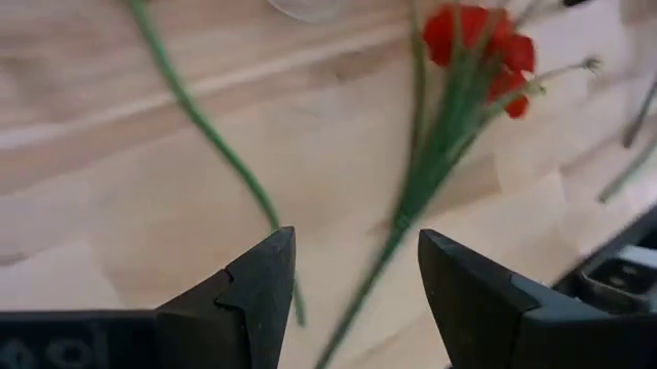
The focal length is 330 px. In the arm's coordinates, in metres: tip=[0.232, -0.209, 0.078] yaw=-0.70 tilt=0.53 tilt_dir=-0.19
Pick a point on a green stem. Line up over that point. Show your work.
Green stem: pixel (145, 24)
Where the gripper would land: (281, 209)
Gap right in the image ≈ -0.062 m
Gap up in the image ≈ 0.090 m
Image right, in the arm's axes = (cos(yaw), sin(yaw)) = (cos(-0.70), sin(-0.70)) = (0.765, -0.644)
Image up, in the arm's axes = (-sin(yaw), cos(yaw)) = (0.644, 0.765)
Move = gap right * image right + gap up * image up = -0.062 * (0.765, -0.644) + 0.090 * (0.644, 0.765) = (0.011, 0.109) m
Goal = tip + move = (0.232, -0.209) + (0.011, 0.109) = (0.243, -0.100) m
Distance to move = sqrt(0.011^2 + 0.109^2) = 0.110 m
Lined up to begin with (within 0.02 m)? 0.110 >= 0.02, so no
